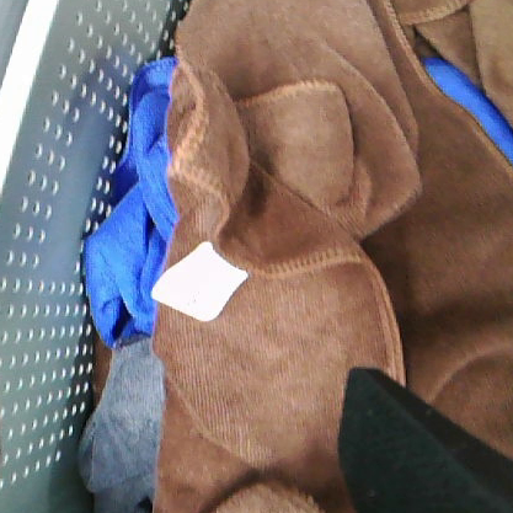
Suppose a fan blew on the blue cloth seen at (127,250) from the side that faces away from the centre of the picture. Which way would it get pushed, left or right?
A: right
B: left
A: right
If the blue cloth seen at (127,250) slid sideways at a constant speed, which way, left or right, would get it out of the photo later?
A: right
B: left
A: right
